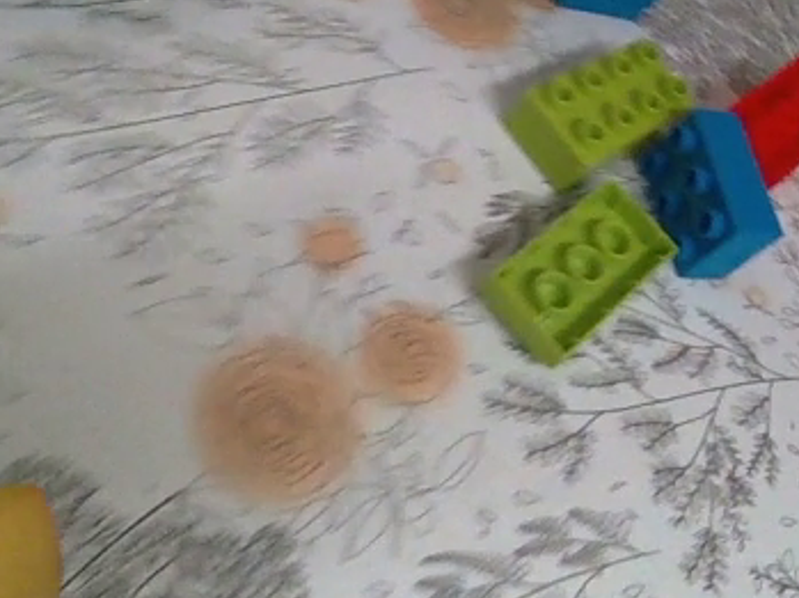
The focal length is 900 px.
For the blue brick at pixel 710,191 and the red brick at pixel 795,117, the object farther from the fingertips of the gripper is the red brick.
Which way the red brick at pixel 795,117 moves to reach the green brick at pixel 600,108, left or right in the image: left.
